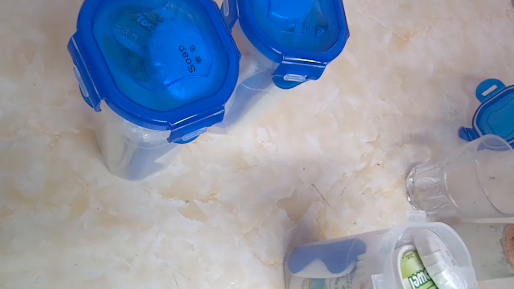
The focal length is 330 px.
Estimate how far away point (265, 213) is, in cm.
33.5
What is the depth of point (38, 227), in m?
0.259
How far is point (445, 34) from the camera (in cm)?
51.3
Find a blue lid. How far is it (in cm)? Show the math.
Pixel: (155, 54)
Edges: (77, 19), (235, 84)
Apparent span = √((235 - 77)² + (84 - 19)²) = 171 px
Real span ≈ 8.4 cm
Distance = focal length × real span / apparent span = 330 × 8.4 / 171 = 16.2 cm
